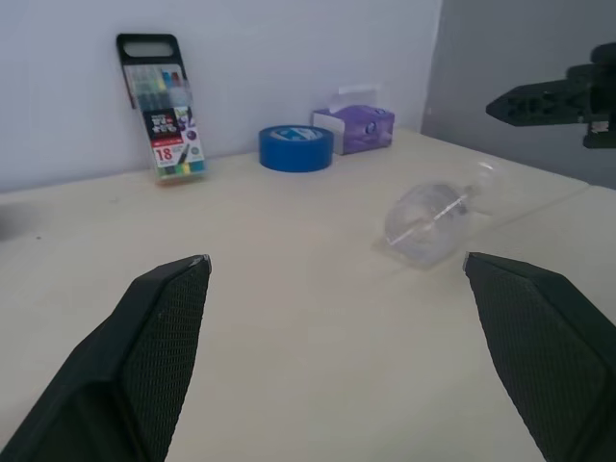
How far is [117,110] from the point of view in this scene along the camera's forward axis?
0.51 meters

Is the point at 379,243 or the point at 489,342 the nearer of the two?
the point at 489,342

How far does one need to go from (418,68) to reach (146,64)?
540mm

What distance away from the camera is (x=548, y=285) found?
7.4cm

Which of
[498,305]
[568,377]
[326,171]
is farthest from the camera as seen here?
[326,171]

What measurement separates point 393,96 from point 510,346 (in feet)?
2.53

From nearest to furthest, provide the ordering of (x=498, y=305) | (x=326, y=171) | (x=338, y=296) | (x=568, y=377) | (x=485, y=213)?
(x=568, y=377) → (x=498, y=305) → (x=338, y=296) → (x=485, y=213) → (x=326, y=171)

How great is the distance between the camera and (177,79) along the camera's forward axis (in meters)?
0.50

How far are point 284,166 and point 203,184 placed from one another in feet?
0.40

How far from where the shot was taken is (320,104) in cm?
68.6

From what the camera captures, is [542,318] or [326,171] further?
[326,171]

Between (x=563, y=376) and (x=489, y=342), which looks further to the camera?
(x=489, y=342)

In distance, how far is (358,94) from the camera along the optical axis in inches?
25.88

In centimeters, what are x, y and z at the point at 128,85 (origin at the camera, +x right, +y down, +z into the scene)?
(-22.5, -18.8, 47.3)

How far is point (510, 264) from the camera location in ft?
0.29

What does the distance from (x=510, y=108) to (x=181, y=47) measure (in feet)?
1.44

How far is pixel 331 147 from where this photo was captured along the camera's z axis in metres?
0.60

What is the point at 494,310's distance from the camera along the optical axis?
0.290 ft

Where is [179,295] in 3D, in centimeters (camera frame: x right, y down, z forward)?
(-2.7, 1.3, 8.1)

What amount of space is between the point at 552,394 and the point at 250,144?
2.017 ft

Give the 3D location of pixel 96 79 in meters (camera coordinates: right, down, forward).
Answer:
(-0.269, -0.198, 0.479)

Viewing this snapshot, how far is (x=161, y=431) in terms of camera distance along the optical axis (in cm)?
6.9

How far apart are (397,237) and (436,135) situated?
0.52 meters
